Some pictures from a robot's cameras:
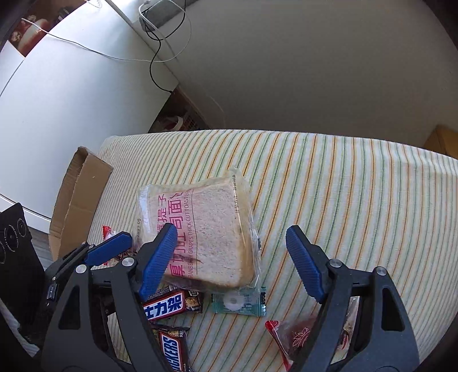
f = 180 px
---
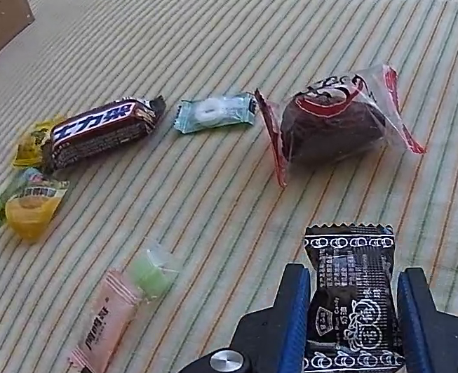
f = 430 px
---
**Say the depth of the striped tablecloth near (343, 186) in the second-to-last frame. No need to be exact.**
12 centimetres

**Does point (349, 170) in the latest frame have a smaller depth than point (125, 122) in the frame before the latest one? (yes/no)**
Yes

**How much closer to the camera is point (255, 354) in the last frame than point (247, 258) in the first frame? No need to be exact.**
2 centimetres

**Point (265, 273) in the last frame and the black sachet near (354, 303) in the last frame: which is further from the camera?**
Point (265, 273) in the last frame

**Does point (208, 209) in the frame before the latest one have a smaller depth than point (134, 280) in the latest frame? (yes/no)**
Yes

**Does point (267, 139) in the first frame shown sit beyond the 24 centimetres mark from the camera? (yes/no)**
No

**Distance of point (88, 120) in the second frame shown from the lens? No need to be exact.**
24 centimetres

